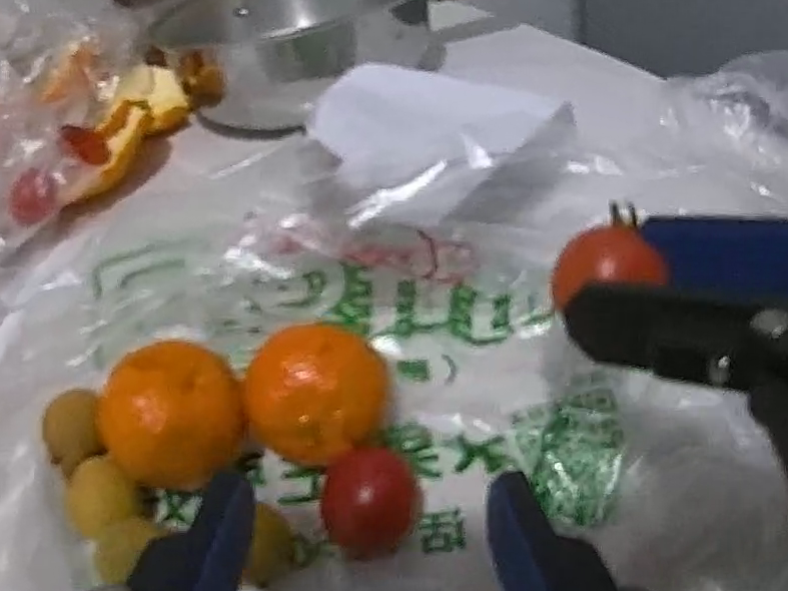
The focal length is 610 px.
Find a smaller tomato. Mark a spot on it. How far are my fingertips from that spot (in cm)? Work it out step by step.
Where the fingertips would meet: at (364, 493), depth ≈ 13.1 cm
Smaller tomato: at (371, 514), depth ≈ 14.7 cm
Forward = object depth − fingertip depth = 14.7 − 13.1 = 1.6 cm
Right of the fingertips ≈ 0.2 cm
Down from the fingertips ≈ 1.0 cm
Total distance = √(forward² + right² + down²) = √(1.6² + 0.2² + 1.0²) = 1.9 cm
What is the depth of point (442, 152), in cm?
18.4
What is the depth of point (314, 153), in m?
0.176
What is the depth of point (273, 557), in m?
0.150
